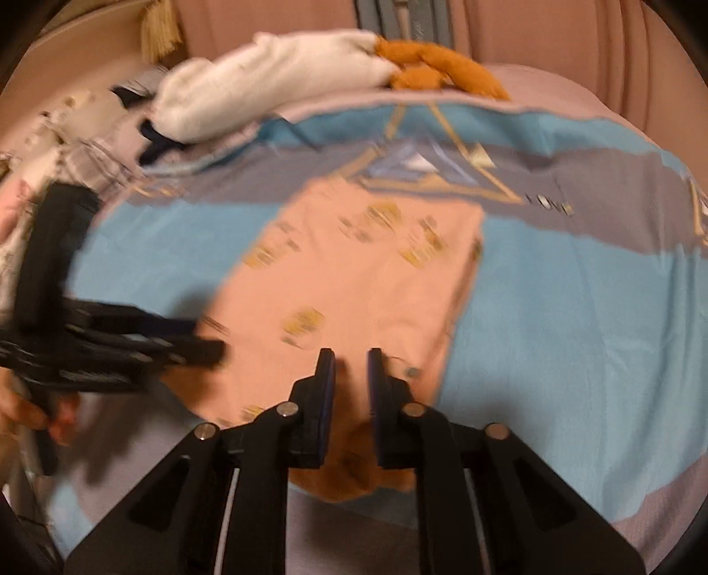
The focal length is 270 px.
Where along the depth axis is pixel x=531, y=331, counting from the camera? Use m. It's 0.148 m away.
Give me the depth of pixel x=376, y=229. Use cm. I'd say 19.1 cm.
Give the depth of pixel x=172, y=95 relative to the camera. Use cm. 36.2 cm from the camera.
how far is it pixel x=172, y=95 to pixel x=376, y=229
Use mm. It's about 572 mm.
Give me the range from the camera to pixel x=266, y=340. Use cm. I'd estimate 16.3 cm.
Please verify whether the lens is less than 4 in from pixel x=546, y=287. No
